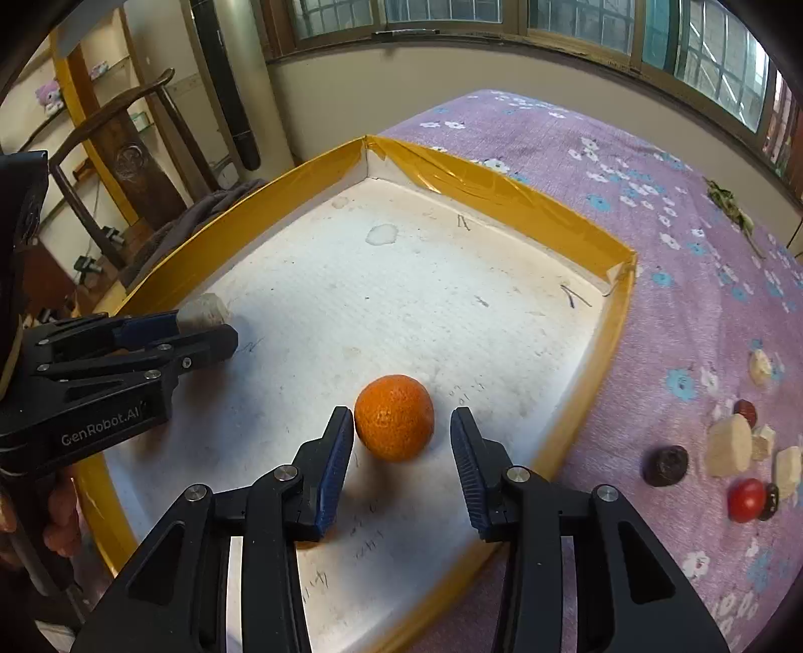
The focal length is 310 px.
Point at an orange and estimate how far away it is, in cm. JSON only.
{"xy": [394, 413], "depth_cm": 10.2}
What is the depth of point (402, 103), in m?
1.115
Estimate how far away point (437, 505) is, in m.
0.119
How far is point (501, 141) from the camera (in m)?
0.294
